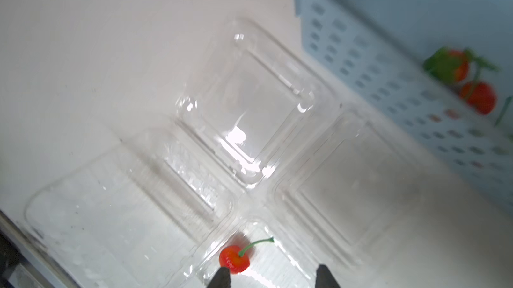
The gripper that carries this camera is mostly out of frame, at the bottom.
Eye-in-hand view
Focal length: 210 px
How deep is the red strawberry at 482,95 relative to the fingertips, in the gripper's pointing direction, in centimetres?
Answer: 11.4 centimetres
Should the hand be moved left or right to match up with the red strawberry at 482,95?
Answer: right
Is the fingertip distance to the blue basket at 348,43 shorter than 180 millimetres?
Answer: yes
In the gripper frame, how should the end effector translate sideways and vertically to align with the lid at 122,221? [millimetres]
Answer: left: 140 millimetres, down: 55 millimetres
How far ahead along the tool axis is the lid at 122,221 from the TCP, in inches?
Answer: 3.8 inches
